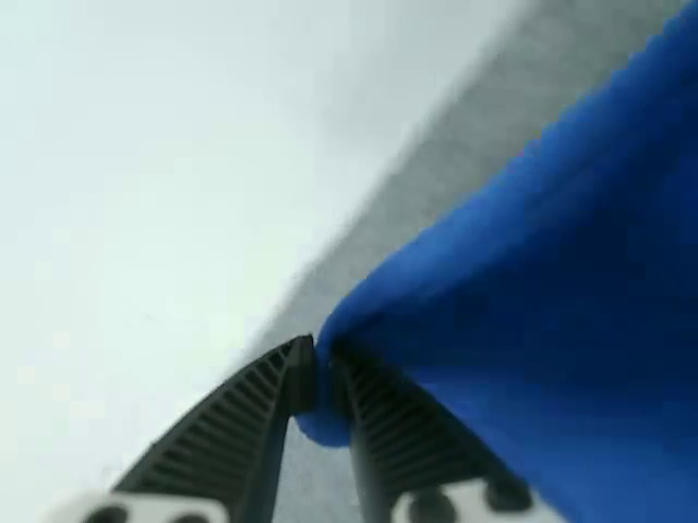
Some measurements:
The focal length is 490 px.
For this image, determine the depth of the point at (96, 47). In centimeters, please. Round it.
37 centimeters.
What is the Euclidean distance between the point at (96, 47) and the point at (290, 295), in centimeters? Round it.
24 centimeters.
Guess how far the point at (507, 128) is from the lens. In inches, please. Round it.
9 inches.
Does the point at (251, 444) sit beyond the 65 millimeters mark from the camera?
Yes.
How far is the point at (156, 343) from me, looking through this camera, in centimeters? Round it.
38 centimeters.
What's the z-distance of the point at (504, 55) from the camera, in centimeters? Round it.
25 centimeters.
